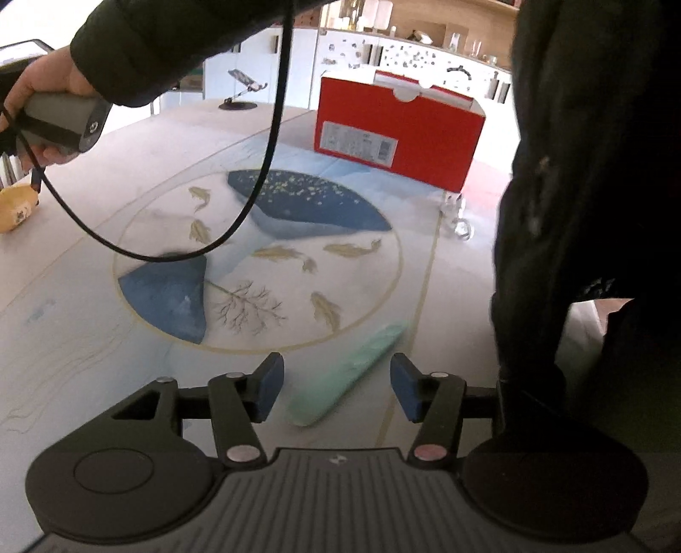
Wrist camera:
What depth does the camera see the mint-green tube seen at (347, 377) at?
Close to 16.7 cm.
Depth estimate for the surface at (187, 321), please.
Somewhere near 17.9 cm.
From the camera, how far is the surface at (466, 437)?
About 14.8 cm from the camera.
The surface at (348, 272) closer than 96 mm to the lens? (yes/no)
no
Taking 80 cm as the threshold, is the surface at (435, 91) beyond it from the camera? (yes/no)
no
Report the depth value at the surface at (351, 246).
I'd estimate 25.6 cm.
